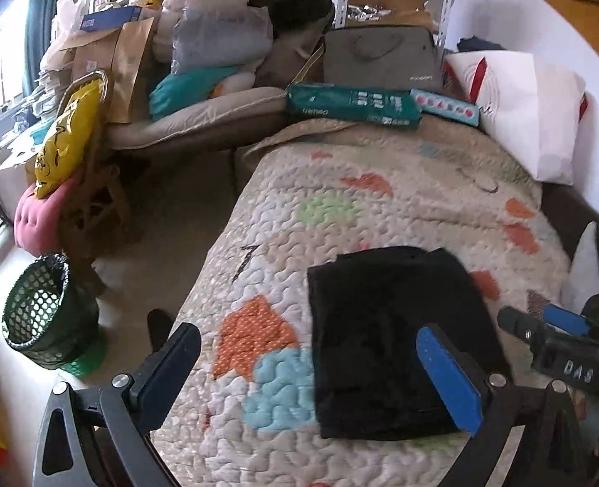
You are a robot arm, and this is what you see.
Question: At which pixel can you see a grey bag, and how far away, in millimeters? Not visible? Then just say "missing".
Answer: column 382, row 60, 627 mm

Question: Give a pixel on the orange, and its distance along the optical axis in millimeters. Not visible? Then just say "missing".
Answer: missing

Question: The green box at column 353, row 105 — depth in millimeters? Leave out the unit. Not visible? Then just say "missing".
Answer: 527

